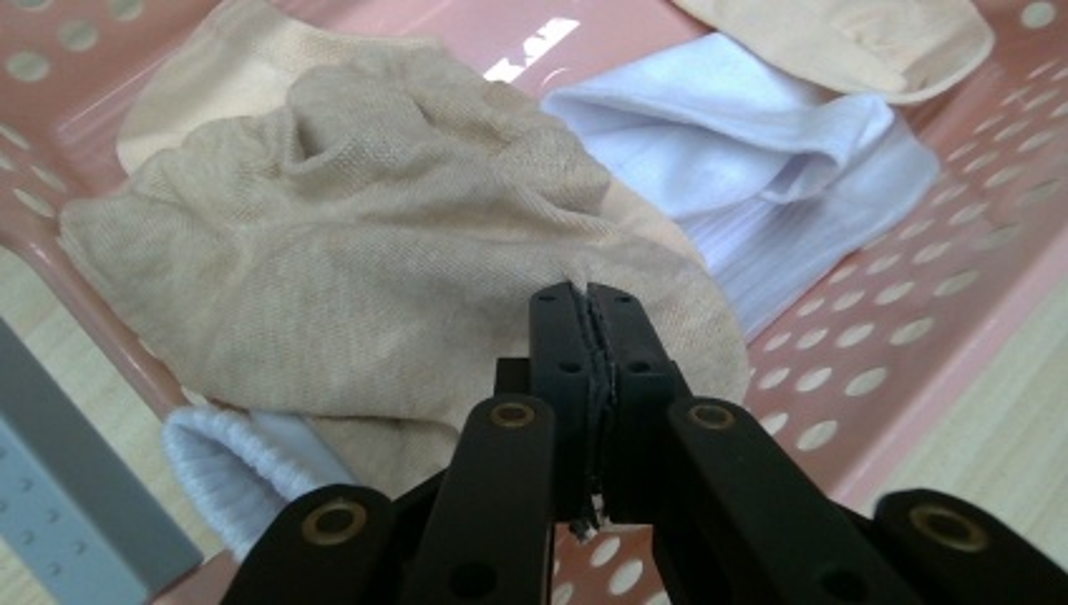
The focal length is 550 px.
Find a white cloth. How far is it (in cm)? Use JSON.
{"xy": [784, 170], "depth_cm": 15.7}
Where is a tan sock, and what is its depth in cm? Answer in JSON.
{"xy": [892, 46], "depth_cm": 19.2}
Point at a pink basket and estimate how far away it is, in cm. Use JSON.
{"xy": [872, 354], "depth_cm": 11.6}
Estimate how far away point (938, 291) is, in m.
0.118
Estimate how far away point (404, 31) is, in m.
0.182
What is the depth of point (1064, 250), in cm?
10.1
